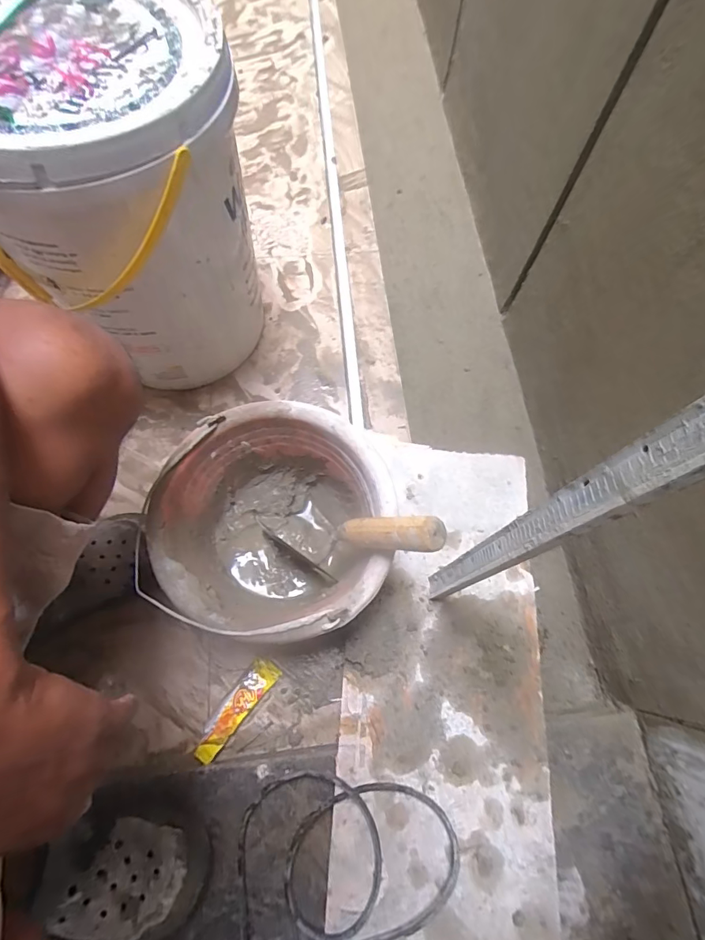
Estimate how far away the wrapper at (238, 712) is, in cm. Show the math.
Edge pixels: (272, 663), (196, 759)
Actual size ≈ 14.8 cm
Size in pixels = √((272 - 196)² + (759 - 663)²) = 122 px
Focal length ≈ 440 px
Depth = focal length · actual size / size in pixels = 440 · 14.8 / 122 = 53.4 cm
